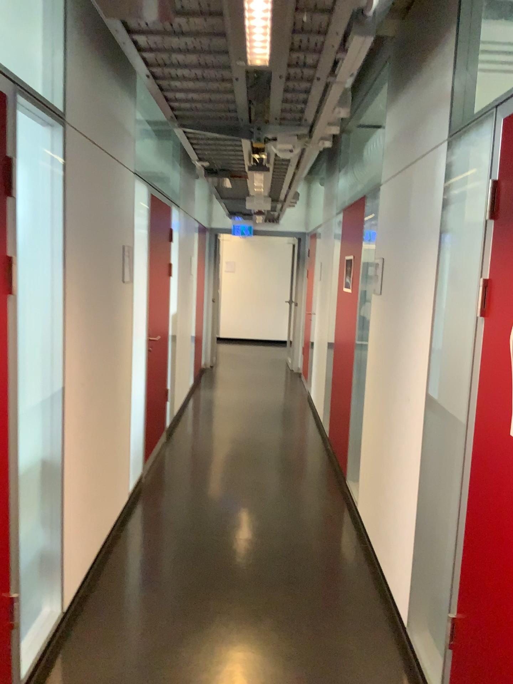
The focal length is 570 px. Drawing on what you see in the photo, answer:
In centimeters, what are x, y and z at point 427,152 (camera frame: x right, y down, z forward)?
(74, -79, 245)

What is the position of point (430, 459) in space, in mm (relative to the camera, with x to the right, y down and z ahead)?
(729, 522, 2371)

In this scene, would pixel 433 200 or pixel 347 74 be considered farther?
pixel 433 200

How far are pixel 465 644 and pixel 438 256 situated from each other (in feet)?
4.45

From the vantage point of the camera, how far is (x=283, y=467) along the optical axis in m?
4.59

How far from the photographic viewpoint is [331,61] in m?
1.89

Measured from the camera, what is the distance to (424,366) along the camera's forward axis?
2379 millimetres

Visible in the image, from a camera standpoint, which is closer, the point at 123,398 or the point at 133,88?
the point at 133,88

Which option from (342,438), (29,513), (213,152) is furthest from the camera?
(342,438)

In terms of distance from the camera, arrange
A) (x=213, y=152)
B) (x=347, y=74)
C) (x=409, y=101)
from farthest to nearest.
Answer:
(x=213, y=152) → (x=409, y=101) → (x=347, y=74)

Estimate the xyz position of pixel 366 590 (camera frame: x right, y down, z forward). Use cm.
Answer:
(56, 131, 290)

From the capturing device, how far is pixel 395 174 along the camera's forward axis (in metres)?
3.10

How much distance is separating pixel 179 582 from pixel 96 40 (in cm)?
259

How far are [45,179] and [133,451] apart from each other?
233 centimetres

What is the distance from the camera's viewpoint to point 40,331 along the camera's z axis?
2164 millimetres

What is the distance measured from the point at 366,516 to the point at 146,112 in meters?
2.73

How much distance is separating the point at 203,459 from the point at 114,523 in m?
1.39

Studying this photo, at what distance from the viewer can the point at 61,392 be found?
7.72 ft

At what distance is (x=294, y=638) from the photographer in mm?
2475

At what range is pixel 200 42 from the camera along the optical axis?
184 cm

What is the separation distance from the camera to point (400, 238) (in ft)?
9.72

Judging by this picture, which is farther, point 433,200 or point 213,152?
point 213,152

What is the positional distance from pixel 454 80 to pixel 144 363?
2.74 meters
